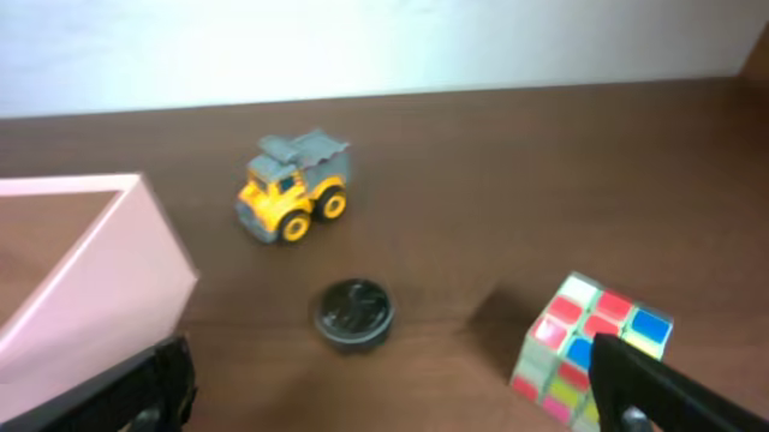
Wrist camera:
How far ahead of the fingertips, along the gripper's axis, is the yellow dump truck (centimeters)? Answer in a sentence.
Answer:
The remaining forward travel before the fingers are even with the yellow dump truck is 23.6 cm.
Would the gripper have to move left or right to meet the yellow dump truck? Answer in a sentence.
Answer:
With respect to the fingers, the yellow dump truck is located on the left.
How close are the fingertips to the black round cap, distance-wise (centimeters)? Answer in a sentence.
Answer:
Distance from the claw tips to the black round cap is estimated at 16.7 cm.
